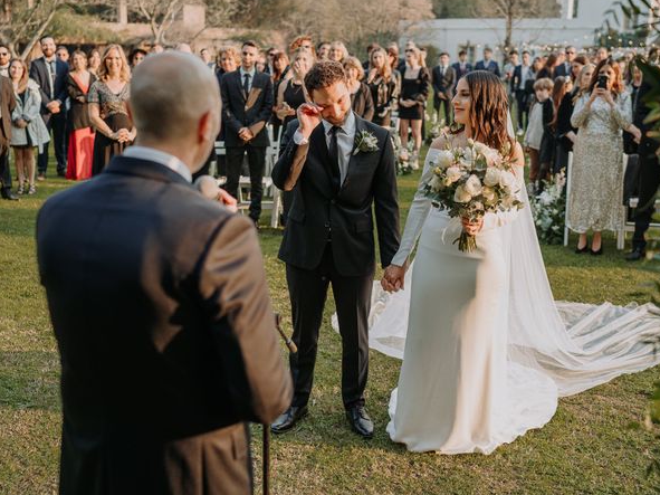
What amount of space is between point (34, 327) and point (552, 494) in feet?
15.4

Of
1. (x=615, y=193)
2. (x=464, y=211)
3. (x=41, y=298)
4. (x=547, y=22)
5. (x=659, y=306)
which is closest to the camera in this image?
(x=659, y=306)

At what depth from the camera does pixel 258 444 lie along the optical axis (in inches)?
205

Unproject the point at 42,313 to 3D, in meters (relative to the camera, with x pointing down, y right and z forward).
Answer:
(0.61, -2.66, 7.69)

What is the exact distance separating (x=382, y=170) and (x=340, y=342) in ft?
7.90

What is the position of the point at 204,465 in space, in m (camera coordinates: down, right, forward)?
(0.62, -0.36, 2.37)

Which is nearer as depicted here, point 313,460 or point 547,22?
point 313,460

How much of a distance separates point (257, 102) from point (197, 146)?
366 inches

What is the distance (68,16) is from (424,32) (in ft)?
94.1

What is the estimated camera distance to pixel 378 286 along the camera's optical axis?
8640 mm

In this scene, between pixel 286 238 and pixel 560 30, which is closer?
pixel 286 238

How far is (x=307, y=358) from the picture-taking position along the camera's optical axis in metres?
5.36

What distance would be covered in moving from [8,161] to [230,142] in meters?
4.09

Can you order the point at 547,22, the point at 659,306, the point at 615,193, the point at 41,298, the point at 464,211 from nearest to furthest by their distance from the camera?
the point at 659,306, the point at 464,211, the point at 41,298, the point at 615,193, the point at 547,22

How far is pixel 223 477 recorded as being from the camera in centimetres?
242

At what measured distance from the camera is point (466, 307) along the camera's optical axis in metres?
5.09

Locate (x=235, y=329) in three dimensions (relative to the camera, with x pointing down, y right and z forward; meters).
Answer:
(0.21, -0.25, 2.15)

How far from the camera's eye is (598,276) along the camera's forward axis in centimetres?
940

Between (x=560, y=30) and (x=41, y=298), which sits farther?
(x=560, y=30)

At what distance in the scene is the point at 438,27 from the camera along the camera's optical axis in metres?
60.4

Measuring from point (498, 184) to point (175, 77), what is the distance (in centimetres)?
299

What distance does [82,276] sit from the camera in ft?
7.07

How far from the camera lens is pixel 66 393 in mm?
2434
